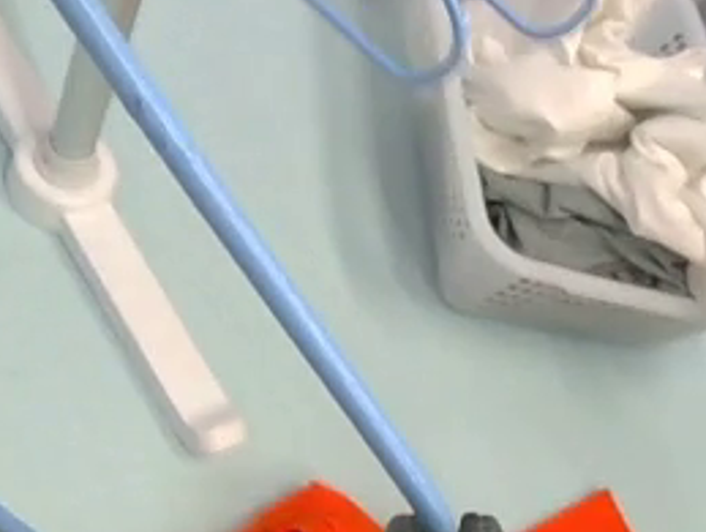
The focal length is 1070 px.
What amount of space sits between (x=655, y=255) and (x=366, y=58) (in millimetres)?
281

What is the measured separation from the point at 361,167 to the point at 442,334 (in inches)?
5.42

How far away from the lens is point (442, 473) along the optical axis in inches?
25.58

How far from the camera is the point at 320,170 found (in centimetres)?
75.1

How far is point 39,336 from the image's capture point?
1.934ft

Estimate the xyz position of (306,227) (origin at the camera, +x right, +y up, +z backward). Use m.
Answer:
(-0.029, 0.023, -0.715)

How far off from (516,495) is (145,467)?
0.776ft

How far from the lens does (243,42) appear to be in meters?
0.789

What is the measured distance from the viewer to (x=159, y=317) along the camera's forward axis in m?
0.604

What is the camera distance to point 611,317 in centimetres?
71.6

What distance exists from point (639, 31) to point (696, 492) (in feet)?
1.339

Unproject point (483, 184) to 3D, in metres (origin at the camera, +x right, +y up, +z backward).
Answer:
(0.086, 0.052, -0.704)

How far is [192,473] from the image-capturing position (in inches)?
22.80

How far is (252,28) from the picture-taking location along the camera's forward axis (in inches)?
31.58

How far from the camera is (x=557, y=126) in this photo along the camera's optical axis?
2.204 feet

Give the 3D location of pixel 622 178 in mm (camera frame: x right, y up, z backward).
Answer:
(171, 55, -673)

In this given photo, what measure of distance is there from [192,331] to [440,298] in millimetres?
183

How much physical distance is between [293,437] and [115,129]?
22.6 cm
